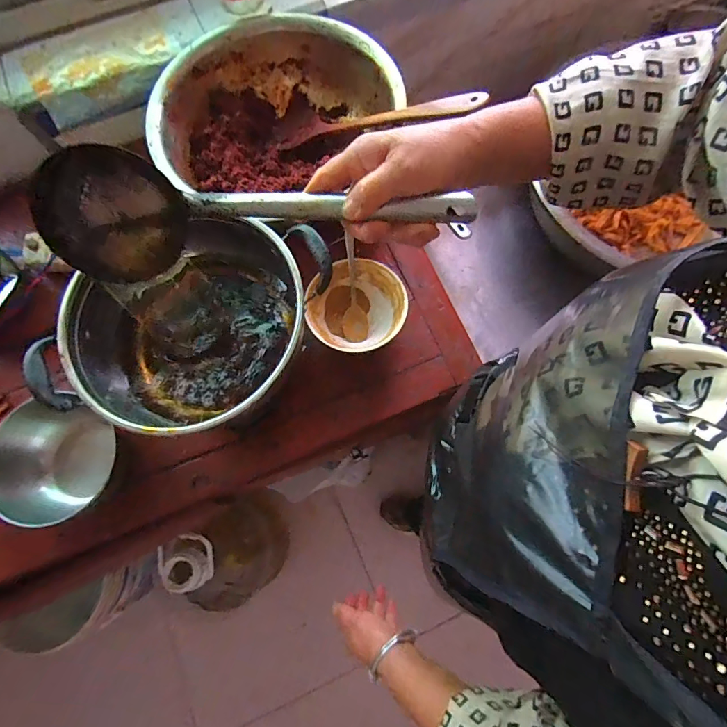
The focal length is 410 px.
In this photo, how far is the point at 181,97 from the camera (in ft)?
2.03

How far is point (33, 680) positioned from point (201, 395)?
163.7 cm

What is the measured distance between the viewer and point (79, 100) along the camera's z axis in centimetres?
61.2

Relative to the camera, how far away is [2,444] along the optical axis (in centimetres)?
45.8

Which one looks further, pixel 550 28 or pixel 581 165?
pixel 550 28

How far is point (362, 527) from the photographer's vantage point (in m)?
1.32

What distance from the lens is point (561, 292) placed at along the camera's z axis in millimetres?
849

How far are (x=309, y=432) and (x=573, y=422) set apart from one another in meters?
0.42

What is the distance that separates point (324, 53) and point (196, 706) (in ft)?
6.25

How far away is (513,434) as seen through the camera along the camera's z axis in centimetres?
24.5

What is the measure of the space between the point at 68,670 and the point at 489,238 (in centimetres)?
196.0

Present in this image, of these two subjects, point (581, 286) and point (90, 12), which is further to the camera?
point (581, 286)

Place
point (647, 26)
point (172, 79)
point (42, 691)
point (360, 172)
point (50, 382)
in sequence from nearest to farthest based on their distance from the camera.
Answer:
point (360, 172) < point (50, 382) < point (172, 79) < point (647, 26) < point (42, 691)

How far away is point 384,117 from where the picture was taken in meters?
0.56

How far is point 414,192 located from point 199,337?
1.068ft

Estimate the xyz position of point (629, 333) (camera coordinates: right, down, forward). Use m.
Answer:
(0.128, -0.015, 0.196)

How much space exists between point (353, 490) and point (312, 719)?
89.4 cm

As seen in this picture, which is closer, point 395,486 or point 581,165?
point 581,165

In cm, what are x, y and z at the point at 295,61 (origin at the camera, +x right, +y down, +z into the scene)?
(-11.3, -49.8, 67.0)

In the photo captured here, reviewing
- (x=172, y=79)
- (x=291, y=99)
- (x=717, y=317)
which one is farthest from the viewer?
(x=291, y=99)

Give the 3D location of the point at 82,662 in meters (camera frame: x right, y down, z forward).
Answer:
(-1.007, 1.070, 1.455)

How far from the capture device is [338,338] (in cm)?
57.9

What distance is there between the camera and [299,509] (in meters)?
1.29
